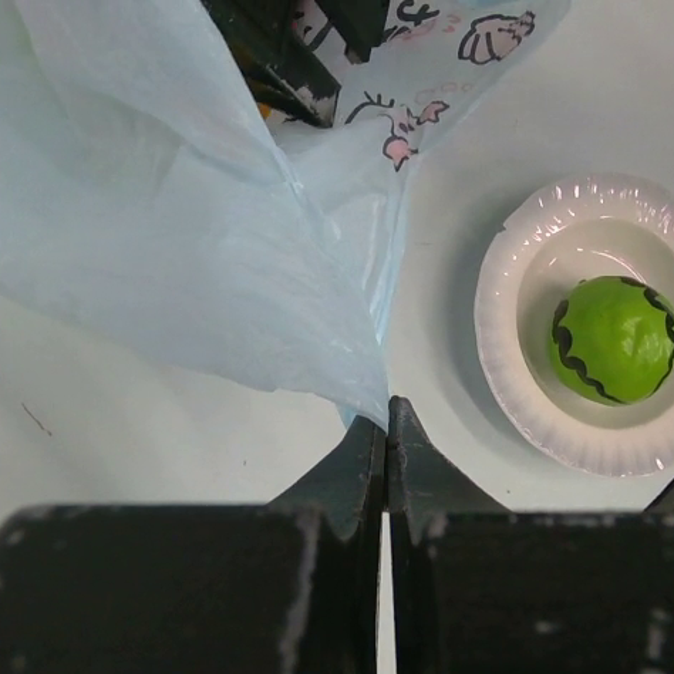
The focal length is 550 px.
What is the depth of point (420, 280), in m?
0.381
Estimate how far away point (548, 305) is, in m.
0.390
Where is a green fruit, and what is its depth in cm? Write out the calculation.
Pixel: (617, 344)
Edges: (556, 312), (671, 369)
Apparent size = sqrt((671 - 556)^2 + (369 - 312)^2) = 128 px
Physical size: about 7.5 cm
Depth = focal length * physical size / apparent size = 550 * 7.5 / 128 = 32.2 cm
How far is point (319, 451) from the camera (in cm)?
35.3
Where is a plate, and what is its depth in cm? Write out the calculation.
Pixel: (582, 228)
Edges: (610, 174), (610, 475)
Apparent size = 475 - 174 = 301 px
Physical size: about 20.7 cm
Depth = focal length * physical size / apparent size = 550 * 20.7 / 301 = 37.8 cm
